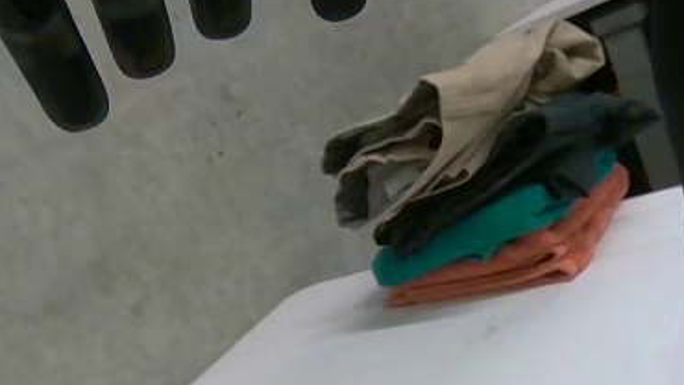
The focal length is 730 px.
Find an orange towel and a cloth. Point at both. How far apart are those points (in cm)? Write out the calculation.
Orange towel: at (557, 252), depth ≈ 60.8 cm
Cloth: at (446, 126), depth ≈ 55.3 cm
Difference across the image ≈ 13.7 cm
Depth difference = 60.8 - 55.3 = 5.5 cm
Straight-line distance = √(difference across the image² + depth difference²) = √(13.7² + 5.5²) = 14.8 cm
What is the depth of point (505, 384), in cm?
50.4
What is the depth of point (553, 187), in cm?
58.4
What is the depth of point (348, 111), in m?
1.19
